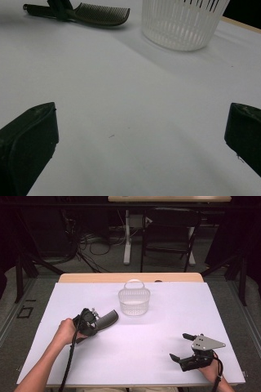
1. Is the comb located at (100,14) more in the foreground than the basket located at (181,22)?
No
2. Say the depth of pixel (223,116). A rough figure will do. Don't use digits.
Twenty centimetres
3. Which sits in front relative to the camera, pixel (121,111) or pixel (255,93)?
Pixel (121,111)
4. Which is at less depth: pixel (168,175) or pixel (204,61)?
Pixel (168,175)
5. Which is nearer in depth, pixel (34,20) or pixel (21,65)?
Pixel (21,65)
